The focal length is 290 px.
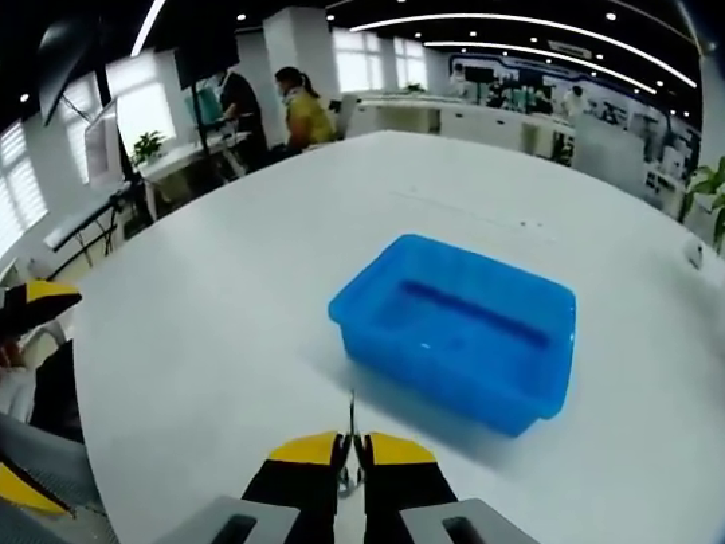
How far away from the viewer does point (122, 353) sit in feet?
0.760

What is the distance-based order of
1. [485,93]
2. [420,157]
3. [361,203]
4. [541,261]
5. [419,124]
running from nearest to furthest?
1. [541,261]
2. [361,203]
3. [420,157]
4. [419,124]
5. [485,93]

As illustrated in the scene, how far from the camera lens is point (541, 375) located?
0.597 ft

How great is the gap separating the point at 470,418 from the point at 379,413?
0.066m

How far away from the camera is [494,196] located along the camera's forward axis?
46.8 cm

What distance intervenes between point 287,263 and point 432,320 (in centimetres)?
18.7

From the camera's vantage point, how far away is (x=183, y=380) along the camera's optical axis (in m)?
0.207

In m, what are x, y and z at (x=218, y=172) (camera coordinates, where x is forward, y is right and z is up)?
(2.001, -1.159, 0.833)

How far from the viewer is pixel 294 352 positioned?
23.1 cm

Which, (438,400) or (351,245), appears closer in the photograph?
(438,400)

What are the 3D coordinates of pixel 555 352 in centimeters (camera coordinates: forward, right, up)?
(17.5, 14.9, -5.8)

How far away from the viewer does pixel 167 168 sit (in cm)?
151.5

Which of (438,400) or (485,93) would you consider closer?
(438,400)

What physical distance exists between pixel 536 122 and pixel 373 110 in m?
1.630

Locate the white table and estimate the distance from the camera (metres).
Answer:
[227, 288], 0.311 metres

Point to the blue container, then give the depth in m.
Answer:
(459,328), 0.235 m

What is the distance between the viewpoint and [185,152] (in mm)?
1772

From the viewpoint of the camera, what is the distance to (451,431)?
16.5 centimetres

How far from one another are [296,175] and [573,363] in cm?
64.2
